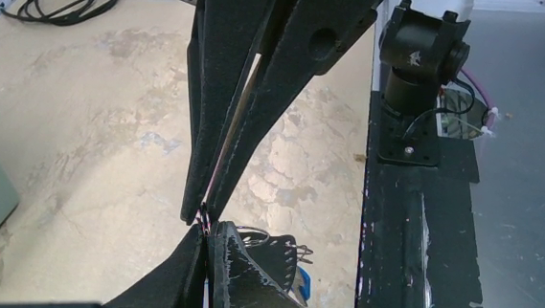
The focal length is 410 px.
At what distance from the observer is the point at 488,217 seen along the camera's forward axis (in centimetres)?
45.3

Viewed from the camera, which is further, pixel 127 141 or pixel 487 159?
pixel 127 141

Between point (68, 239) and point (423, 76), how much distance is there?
43.2 cm

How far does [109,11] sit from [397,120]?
0.562 m

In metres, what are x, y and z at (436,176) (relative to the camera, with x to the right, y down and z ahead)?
(0.187, 0.026, 0.489)

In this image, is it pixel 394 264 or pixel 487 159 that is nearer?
pixel 394 264

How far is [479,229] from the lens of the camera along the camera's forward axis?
444 millimetres

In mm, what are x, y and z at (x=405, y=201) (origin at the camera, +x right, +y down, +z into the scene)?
(147, 53, 470)

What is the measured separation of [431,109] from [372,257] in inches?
8.23

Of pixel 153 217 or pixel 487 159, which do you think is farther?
pixel 487 159

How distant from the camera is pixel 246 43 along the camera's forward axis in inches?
4.59

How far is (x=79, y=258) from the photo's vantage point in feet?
1.401

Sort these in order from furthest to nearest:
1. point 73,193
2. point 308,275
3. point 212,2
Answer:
1. point 73,193
2. point 308,275
3. point 212,2

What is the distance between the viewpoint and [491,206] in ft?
1.517

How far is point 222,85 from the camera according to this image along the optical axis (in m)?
0.123

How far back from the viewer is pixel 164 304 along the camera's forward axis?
0.257 feet

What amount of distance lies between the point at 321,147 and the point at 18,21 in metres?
0.630

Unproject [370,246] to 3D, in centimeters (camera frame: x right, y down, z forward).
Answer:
(10.1, 9.6, 43.7)

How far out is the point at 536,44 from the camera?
0.645 metres

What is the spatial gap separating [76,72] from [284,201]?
410 mm

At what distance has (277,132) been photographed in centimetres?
54.4

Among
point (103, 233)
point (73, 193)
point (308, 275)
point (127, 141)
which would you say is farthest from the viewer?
point (127, 141)

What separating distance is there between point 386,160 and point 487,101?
172 mm
